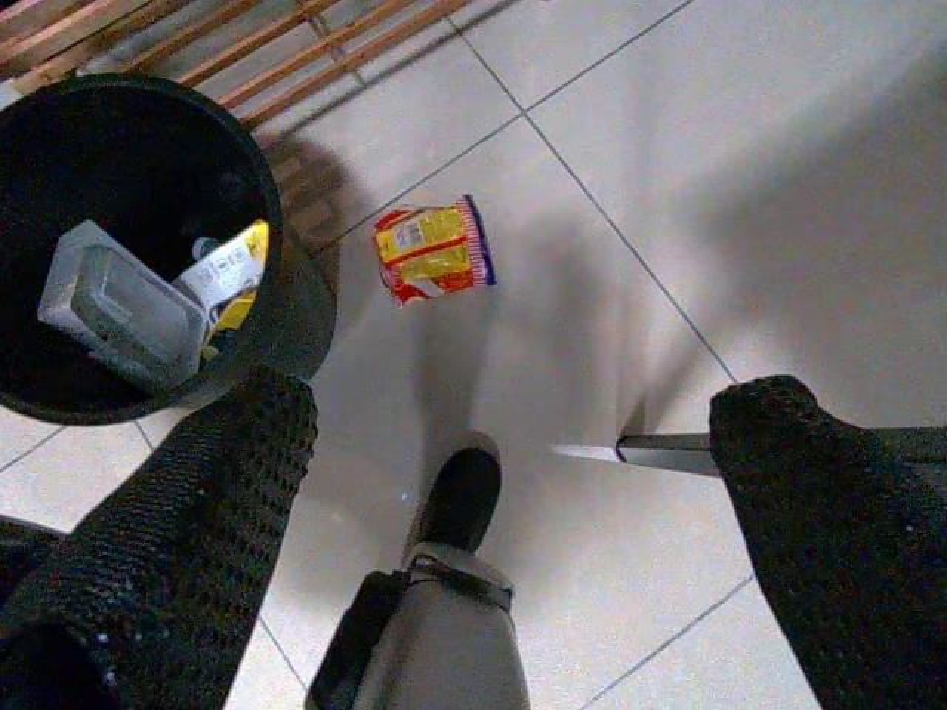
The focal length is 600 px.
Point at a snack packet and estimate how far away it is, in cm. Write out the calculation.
Position in the image: (432, 247)
Edge pixels: (381, 261), (483, 237)
Size in pixels = √((483 - 381)² + (261 - 237)²) = 105 px
True size ≈ 10.9 cm
Distance from the camera = focal length × true size / size in pixels = 600 × 10.9 / 105 = 62.3 cm
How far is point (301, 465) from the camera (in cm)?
9.5
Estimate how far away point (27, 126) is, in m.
0.449
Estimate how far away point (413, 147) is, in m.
0.658
